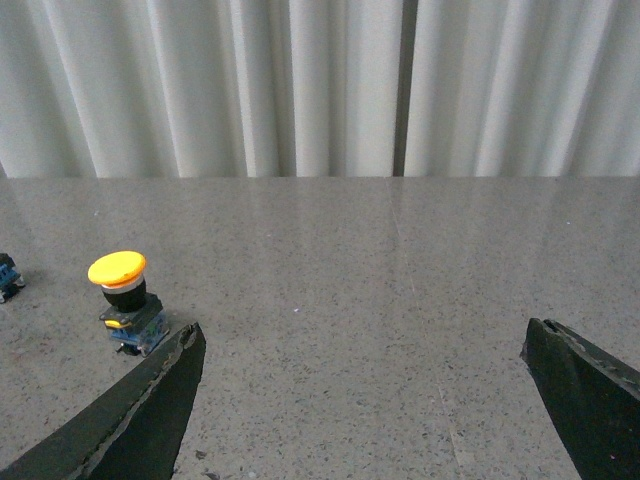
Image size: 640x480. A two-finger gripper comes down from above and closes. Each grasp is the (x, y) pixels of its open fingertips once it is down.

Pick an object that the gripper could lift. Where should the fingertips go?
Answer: [[83, 311], [167, 284]]

